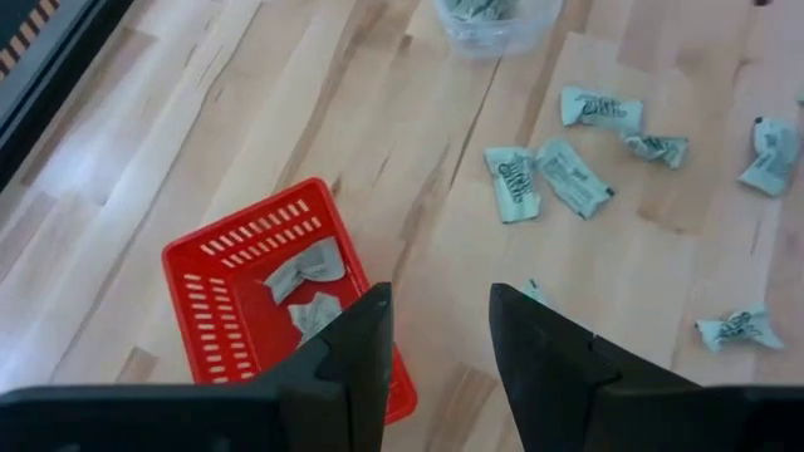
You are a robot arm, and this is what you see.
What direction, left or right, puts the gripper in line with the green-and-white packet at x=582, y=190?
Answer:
right
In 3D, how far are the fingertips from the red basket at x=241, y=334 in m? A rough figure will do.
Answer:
0.22 metres
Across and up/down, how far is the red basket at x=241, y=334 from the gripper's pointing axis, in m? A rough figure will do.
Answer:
left: 0.13 metres and down: 0.11 metres
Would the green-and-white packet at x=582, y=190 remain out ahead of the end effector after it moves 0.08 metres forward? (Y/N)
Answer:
Y
